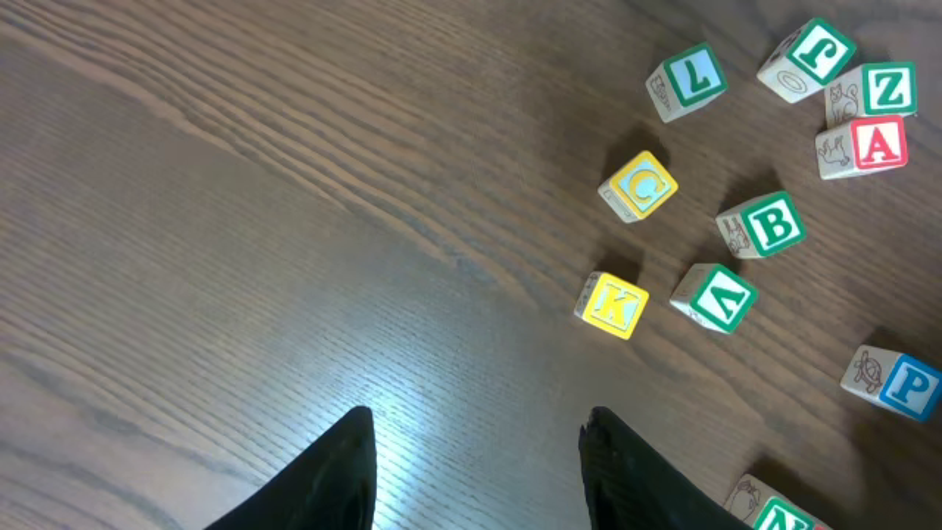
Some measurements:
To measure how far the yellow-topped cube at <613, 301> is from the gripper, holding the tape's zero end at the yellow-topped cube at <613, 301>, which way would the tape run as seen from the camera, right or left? left
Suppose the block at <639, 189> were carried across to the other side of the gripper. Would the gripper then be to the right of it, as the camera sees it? yes
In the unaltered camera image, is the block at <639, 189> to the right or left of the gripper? right
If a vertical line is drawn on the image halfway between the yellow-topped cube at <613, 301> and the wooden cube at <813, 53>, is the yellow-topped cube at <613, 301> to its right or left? left
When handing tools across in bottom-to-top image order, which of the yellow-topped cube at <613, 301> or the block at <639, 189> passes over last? the block
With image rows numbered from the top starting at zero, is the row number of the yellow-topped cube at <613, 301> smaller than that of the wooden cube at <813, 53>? no
